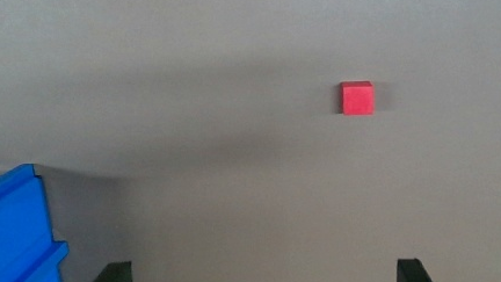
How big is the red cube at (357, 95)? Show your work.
True size: about 3.8 cm
Endpoints: (357, 81), (357, 114)
Apparent size = 114 - 81 = 33 px
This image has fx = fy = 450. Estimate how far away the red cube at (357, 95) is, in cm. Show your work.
Depth = focal length * true size / apparent size = 450 * 3.8 / 33 = 51.8 cm
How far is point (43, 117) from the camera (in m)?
0.584
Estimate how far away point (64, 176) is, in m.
0.601
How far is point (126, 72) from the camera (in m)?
0.565
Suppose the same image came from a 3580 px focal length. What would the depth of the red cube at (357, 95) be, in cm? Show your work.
Depth = focal length * true size / apparent size = 3580 * 3.8 / 33 = 412.2 cm
